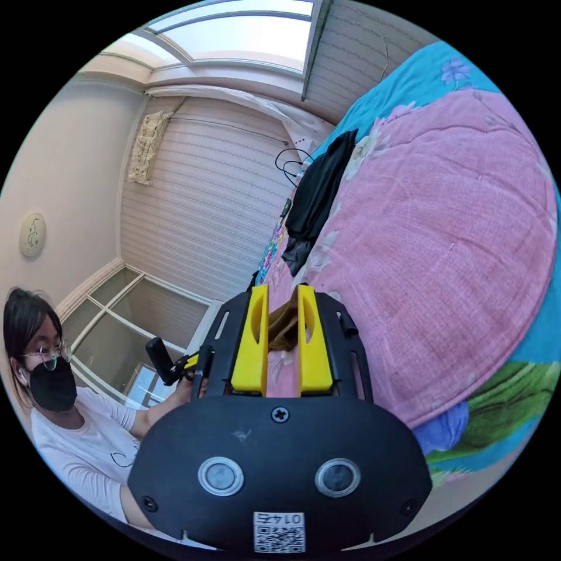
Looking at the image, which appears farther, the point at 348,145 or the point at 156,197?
the point at 156,197

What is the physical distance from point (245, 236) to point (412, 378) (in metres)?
2.560

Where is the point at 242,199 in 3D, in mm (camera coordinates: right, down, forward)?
(-516, -1221, 2118)

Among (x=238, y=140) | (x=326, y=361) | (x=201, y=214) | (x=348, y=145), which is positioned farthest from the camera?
(x=201, y=214)

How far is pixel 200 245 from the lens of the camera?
8.167 feet

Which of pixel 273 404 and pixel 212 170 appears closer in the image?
pixel 273 404

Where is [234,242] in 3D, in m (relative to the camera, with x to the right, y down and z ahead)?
(-0.702, -0.671, 2.480)

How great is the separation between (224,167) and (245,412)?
2.568 meters

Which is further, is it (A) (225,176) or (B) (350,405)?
(A) (225,176)

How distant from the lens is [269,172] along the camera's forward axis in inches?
75.00

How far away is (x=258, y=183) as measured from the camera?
1990mm

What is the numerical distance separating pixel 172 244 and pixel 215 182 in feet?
4.317

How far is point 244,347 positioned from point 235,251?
8.645ft

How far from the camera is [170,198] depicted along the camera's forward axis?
203.1 centimetres

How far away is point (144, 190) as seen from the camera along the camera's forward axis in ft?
6.205

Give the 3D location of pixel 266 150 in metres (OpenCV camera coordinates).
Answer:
(-0.161, -1.777, 1.728)

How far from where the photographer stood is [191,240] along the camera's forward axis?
2436 millimetres

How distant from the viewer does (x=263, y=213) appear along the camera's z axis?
7.319 feet

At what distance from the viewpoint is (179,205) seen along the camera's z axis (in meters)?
2.106

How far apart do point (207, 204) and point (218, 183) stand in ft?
1.184

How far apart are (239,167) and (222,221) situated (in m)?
0.829

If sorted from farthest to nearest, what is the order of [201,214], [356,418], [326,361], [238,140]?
1. [201,214]
2. [238,140]
3. [326,361]
4. [356,418]

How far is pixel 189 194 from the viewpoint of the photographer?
202.6 cm
